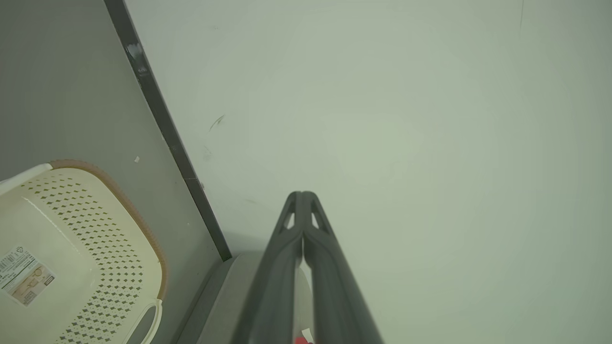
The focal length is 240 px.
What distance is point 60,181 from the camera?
0.322m

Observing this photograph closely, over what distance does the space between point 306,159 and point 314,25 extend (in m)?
0.315

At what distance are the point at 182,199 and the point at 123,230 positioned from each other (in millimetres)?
329

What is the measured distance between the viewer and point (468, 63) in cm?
47.0

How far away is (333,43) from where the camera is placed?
496 millimetres

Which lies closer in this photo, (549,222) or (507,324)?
(549,222)

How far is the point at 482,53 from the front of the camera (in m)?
0.456

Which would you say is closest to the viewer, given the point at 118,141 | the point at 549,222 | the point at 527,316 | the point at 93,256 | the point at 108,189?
the point at 108,189

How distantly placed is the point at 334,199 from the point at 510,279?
63.6 cm

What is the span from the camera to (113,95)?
0.504 meters

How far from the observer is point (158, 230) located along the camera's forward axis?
0.602 m

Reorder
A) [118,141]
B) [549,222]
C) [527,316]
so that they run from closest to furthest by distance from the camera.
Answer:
[118,141]
[549,222]
[527,316]

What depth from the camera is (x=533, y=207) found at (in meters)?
0.589

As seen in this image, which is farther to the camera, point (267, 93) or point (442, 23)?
point (267, 93)

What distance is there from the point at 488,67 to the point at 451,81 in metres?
0.073

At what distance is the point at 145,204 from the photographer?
56.9cm

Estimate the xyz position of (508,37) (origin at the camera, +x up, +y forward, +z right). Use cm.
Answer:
(25.0, 43.4, 39.1)

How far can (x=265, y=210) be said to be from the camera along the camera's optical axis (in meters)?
0.738

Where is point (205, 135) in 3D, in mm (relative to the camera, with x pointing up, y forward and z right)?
(83, 638, -277)

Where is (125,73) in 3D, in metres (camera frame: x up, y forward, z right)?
(0.220, 0.539, -0.435)

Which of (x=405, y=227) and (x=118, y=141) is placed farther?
(x=405, y=227)

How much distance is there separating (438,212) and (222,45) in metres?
0.701

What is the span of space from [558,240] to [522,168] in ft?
0.984
